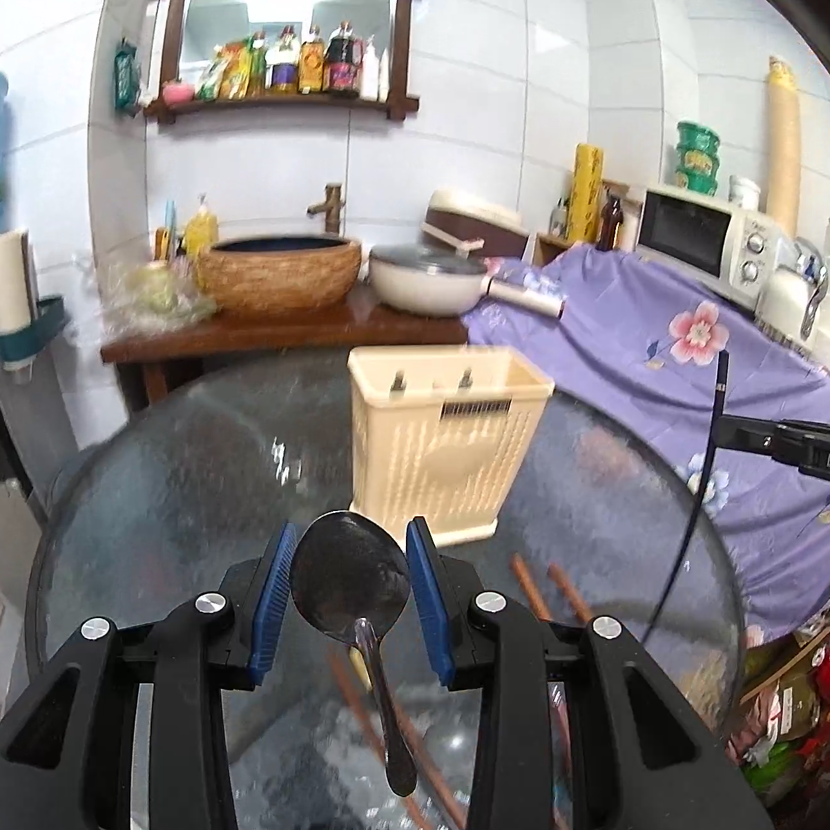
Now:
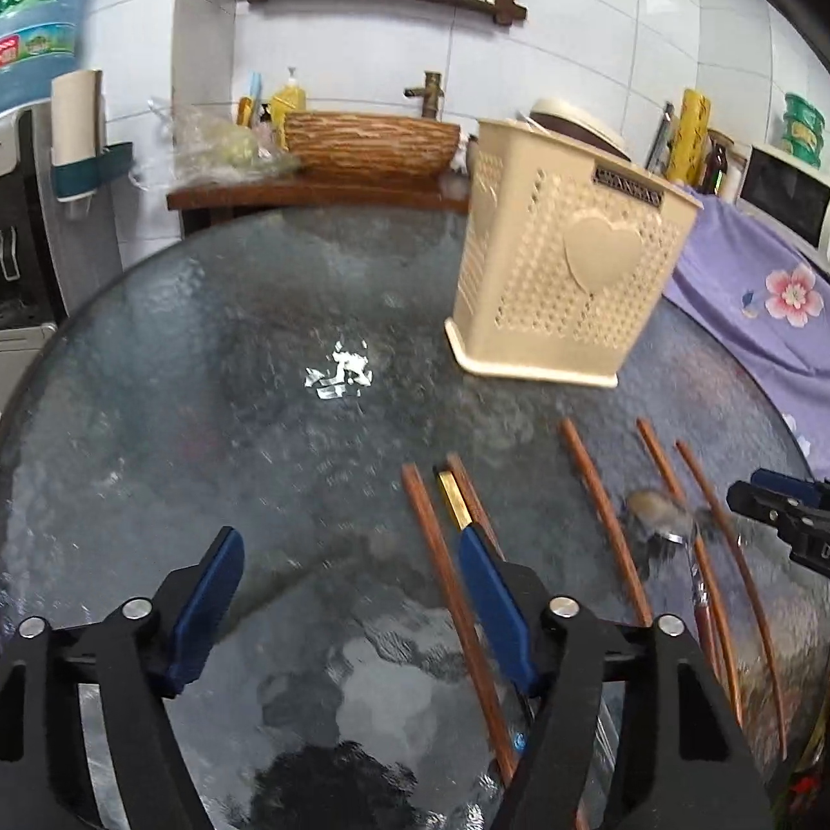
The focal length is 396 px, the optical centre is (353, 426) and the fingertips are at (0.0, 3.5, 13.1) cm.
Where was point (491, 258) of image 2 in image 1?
[369, 481]
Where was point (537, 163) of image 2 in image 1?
[391, 423]
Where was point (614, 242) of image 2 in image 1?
[468, 451]
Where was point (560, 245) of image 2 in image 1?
[422, 467]
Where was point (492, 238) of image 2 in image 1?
[368, 469]
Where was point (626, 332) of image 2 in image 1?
[495, 494]
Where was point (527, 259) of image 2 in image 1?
[396, 480]
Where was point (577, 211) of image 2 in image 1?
[431, 442]
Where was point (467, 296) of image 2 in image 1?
[359, 496]
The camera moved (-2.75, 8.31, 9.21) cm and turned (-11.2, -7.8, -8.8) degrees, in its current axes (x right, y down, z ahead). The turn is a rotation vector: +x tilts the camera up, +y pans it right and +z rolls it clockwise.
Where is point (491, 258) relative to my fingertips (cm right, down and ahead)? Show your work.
Same point in image 1: (369, 481)
Lens distortion: too large to triangulate
Depth ≈ 19.3 cm
Right of the camera ≈ 7.5 cm
Down from the camera ≈ -9.2 cm
Offset = (right, down, depth) − fingertips = (7.5, -9.2, 19.3) − (0.0, 3.5, 13.1) = (7.5, -12.7, 6.2) cm
Between the fingers? no
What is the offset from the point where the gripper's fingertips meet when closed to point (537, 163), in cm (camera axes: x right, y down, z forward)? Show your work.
Same point in image 1: (391, 423)
Lens distortion: too large to triangulate
Depth ≈ 14.5 cm
Right of the camera ≈ 8.9 cm
Down from the camera ≈ -12.7 cm
Offset = (right, down, depth) − fingertips = (8.9, -12.7, 14.5) − (0.0, 3.5, 13.1) = (8.9, -16.2, 1.4) cm
Between the fingers? no
